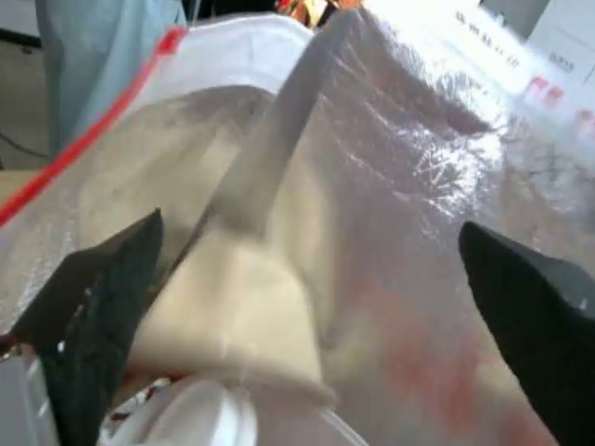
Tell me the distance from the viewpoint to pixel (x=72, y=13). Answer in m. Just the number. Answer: 0.742
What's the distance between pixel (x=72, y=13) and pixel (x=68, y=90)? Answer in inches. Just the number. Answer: 4.7
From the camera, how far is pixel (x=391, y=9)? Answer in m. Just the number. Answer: 0.285
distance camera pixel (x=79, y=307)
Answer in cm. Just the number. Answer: 8.0
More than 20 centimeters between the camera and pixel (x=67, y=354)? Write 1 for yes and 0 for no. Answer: 0
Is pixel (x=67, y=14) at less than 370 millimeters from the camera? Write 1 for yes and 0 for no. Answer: 0
